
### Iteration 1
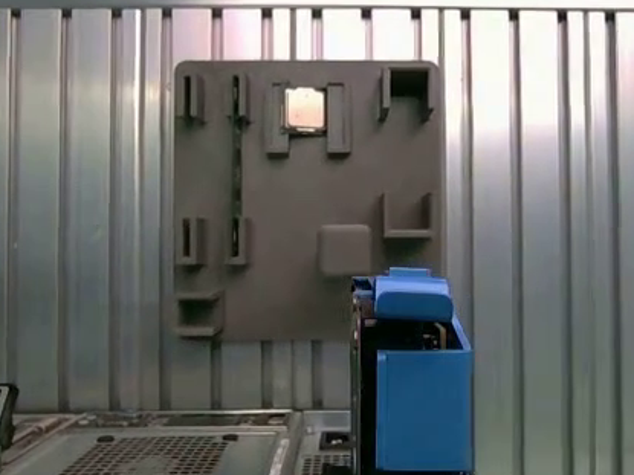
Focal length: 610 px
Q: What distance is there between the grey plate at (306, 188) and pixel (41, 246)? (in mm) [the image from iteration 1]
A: 212

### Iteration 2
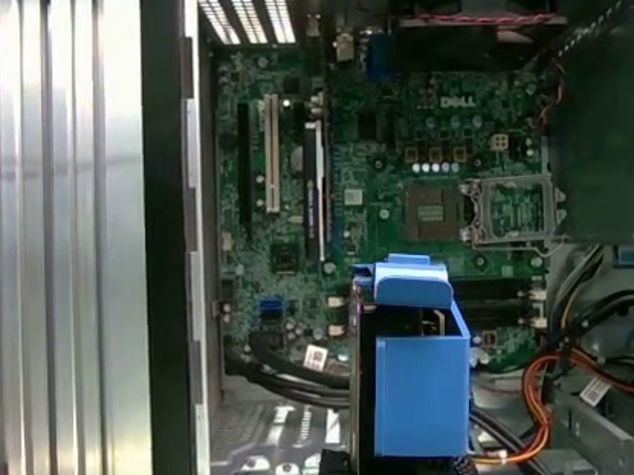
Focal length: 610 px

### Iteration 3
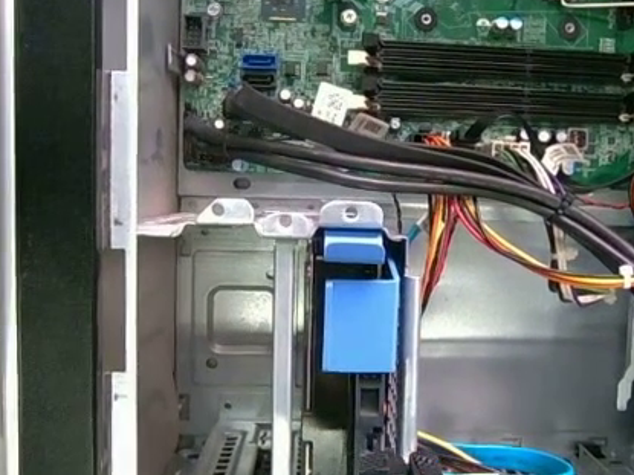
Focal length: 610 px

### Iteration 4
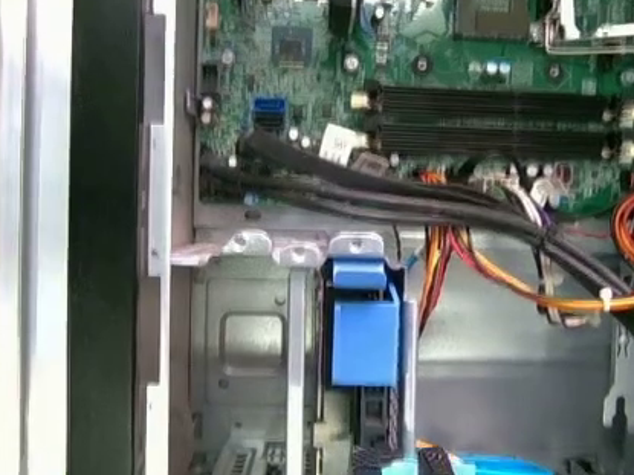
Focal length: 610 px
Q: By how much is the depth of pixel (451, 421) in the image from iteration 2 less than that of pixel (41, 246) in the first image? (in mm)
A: 359
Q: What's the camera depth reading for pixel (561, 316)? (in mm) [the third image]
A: 329

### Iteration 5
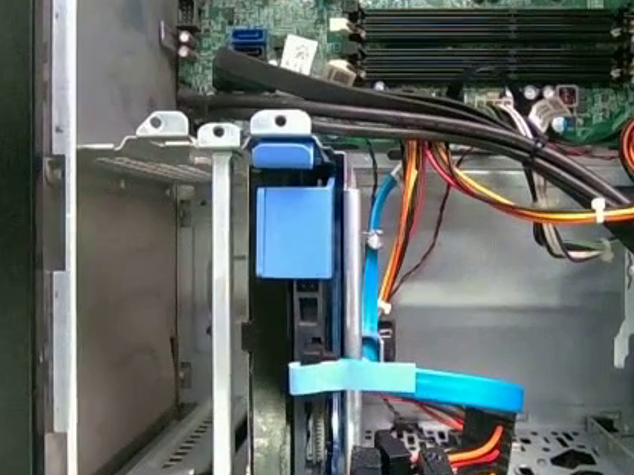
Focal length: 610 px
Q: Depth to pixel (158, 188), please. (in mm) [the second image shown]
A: 301
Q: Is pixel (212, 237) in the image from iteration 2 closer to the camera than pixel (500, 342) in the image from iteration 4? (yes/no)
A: No.
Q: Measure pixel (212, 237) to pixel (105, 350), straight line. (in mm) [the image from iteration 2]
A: 130
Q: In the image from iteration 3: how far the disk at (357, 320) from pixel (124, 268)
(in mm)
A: 63
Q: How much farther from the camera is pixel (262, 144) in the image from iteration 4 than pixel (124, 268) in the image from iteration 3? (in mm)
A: 112
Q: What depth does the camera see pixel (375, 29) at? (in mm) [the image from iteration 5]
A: 302
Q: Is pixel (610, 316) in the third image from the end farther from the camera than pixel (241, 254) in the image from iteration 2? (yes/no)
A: No.
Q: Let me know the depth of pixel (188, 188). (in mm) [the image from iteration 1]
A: 475
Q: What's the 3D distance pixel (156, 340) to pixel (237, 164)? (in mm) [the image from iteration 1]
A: 151
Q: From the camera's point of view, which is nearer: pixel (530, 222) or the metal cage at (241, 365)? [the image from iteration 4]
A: pixel (530, 222)
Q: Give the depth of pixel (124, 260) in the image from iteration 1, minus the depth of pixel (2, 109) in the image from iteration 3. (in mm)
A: 164
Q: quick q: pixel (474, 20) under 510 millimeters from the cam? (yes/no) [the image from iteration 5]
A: Yes.
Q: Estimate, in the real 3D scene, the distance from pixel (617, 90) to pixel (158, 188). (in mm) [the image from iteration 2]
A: 260
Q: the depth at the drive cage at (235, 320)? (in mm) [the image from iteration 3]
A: 326
